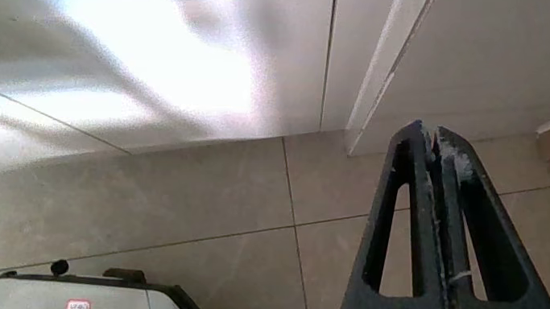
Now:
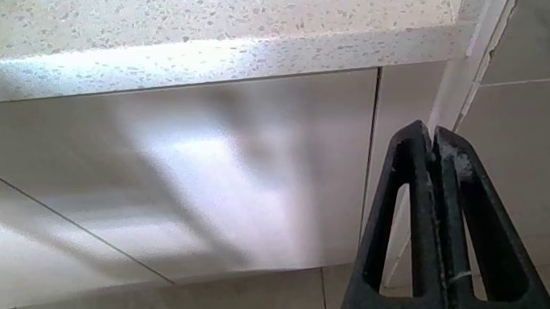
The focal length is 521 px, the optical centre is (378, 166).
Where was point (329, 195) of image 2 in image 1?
[288, 66]
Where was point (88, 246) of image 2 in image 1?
[24, 118]
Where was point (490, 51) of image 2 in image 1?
out of view
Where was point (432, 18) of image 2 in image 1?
out of view
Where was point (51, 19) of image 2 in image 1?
out of view
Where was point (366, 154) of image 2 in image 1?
[328, 24]
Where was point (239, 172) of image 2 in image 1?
[184, 41]
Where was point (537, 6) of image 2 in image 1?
out of view
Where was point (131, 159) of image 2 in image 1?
[51, 25]
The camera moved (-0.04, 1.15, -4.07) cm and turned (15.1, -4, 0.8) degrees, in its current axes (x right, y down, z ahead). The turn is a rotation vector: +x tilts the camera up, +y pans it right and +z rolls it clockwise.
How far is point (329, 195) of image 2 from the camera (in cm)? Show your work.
In image 1: (288, 66)
Lens distortion: small
With the camera's turn undone = (288, 66) rotated by (-15.1, 4, -0.8) degrees = (326, 206)
Disparity in y = 206 − 195 = 11 px
Pixels from centre = 206 − 166 = 40 px
Depth = (focal length × move down − pixels from centre × move ahead) / disparity = (521 × 1.15 − 40 × (-4.07)) / 11 = (599.15 − (-162.8)) / 11 = 761.95 / 11 = 69.3 cm
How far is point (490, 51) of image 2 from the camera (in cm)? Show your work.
In image 1: out of view, so can't triangulate
Depth by eye ≈ 33.9 cm
